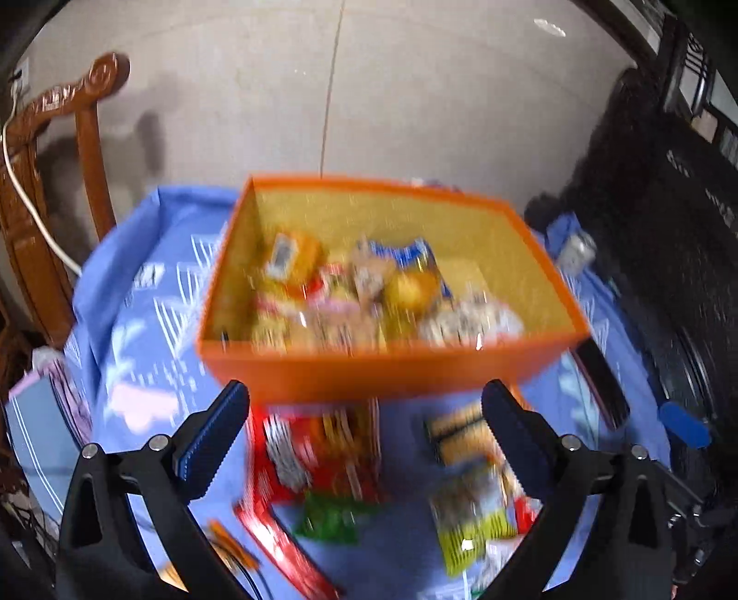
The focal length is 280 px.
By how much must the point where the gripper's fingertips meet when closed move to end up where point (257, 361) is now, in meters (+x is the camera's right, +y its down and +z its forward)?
(-0.064, -0.001, 0.028)

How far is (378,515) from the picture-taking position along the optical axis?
0.196 meters

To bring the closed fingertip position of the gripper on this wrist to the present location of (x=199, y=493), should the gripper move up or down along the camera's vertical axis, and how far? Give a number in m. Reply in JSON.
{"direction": "down", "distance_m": 0.021}

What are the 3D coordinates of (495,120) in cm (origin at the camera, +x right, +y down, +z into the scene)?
(22.0, -31.1, 37.1)

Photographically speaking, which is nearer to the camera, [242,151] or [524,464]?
[524,464]

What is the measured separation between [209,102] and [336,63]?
0.641 ft

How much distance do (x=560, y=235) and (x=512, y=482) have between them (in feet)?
1.485

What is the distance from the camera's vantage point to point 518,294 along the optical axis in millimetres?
330

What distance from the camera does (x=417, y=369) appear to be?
0.195 metres

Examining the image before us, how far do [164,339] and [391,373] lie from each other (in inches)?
10.02

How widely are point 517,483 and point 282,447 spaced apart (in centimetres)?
22.2

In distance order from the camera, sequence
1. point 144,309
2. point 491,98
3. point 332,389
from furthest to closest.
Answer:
point 491,98
point 144,309
point 332,389

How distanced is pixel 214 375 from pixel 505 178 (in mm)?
560

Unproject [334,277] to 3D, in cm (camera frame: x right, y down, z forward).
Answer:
(-3.6, -3.2, 33.2)

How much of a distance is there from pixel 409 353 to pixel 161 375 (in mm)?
255

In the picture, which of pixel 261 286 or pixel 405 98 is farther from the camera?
pixel 405 98

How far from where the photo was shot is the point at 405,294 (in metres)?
0.262

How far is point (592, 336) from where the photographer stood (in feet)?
1.205

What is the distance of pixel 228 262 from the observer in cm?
21.0

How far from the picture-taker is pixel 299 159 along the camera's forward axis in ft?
1.331

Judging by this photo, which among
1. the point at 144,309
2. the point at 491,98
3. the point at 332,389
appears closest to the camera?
the point at 332,389

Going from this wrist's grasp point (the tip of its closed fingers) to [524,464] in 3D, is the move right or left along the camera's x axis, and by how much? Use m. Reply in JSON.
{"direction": "right", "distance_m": 0.050}

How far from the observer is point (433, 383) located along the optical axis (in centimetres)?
22.8

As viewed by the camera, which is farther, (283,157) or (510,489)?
(283,157)

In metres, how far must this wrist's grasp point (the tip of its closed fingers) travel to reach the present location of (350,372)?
0.055

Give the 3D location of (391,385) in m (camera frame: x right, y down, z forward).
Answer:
(0.021, 0.063, 0.214)

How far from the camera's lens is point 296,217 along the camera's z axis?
1.071 ft
